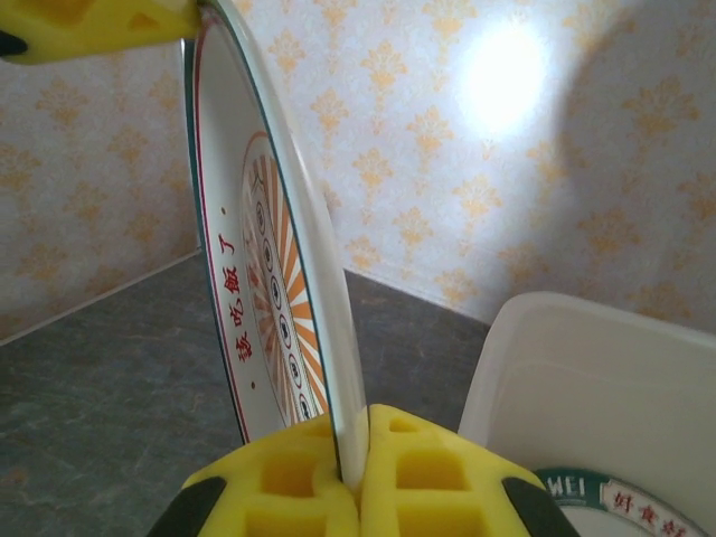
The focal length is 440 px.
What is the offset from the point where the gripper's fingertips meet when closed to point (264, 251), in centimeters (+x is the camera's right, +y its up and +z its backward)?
(-3.6, 4.0, -6.8)

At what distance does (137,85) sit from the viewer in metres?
0.572

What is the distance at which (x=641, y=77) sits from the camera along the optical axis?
0.390 m

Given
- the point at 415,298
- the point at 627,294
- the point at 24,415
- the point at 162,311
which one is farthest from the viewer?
the point at 415,298

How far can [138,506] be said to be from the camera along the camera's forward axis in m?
0.328

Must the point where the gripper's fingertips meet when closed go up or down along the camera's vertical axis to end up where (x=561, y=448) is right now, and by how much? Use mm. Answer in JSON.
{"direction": "down", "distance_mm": 100}

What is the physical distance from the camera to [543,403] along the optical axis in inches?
11.99

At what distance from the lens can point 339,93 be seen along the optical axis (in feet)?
1.806

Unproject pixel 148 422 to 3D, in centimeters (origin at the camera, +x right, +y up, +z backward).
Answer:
(-19.4, -14.2, -39.2)

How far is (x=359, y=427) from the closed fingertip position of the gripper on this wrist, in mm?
28

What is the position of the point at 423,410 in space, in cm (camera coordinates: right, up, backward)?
(6.0, -14.4, -43.2)

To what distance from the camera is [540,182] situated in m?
0.469

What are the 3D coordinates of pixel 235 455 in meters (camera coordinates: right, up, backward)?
(-0.020, -0.031, -0.070)

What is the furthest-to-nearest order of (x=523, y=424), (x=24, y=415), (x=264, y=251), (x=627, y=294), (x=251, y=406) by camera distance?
(x=627, y=294) > (x=24, y=415) > (x=523, y=424) > (x=251, y=406) > (x=264, y=251)

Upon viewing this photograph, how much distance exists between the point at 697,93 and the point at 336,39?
375 millimetres

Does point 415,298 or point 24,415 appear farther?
point 415,298

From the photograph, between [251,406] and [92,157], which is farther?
[92,157]

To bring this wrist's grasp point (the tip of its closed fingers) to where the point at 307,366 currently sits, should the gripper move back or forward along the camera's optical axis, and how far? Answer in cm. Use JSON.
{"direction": "forward", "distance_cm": 5.7}

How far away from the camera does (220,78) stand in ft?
0.448

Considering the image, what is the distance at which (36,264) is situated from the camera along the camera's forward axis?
21.08 inches

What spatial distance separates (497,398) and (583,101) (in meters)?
0.335

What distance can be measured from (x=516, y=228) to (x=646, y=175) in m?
0.136

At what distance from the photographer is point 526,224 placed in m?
0.494

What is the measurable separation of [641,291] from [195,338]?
0.489 m

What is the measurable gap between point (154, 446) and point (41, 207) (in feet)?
1.115

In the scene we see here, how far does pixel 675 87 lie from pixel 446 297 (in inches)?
12.87

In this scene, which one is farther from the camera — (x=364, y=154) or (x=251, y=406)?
(x=364, y=154)
